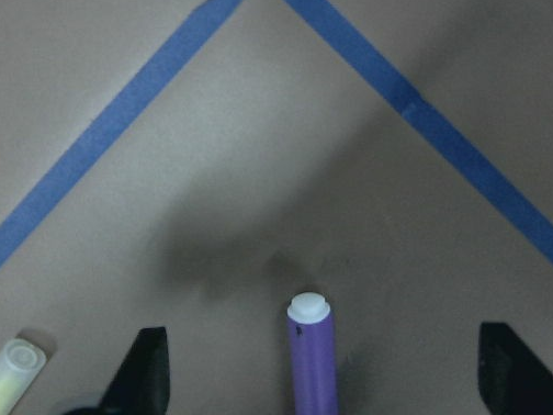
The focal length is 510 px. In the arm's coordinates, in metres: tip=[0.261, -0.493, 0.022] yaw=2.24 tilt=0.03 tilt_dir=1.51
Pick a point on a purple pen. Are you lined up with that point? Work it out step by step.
Purple pen: at (312, 354)
Going straight down, the gripper lands at: (316, 314)
Gap right in the image ~ -0.001 m
Gap up in the image ~ -0.014 m
Image right, in the arm's axes = (cos(yaw), sin(yaw)) = (cos(2.24), sin(2.24)) = (-0.620, 0.784)
Image up, in the arm's axes = (-sin(yaw), cos(yaw)) = (-0.784, -0.620)
Move = gap right * image right + gap up * image up = -0.001 * (-0.620, 0.784) + (-0.014) * (-0.784, -0.620) = (0.012, 0.008) m
Goal = tip + move = (0.261, -0.493) + (0.012, 0.008) = (0.273, -0.485) m
Distance to move = sqrt(0.012**2 + 0.008**2) = 0.014 m
Lined up (within 0.02 m)? 0.014 < 0.02, so yes
